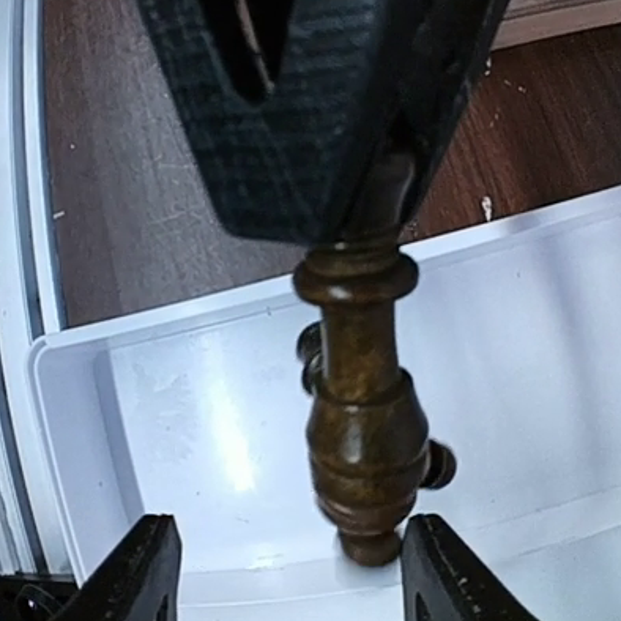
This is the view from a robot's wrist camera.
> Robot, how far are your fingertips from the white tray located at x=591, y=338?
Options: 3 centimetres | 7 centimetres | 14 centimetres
14 centimetres
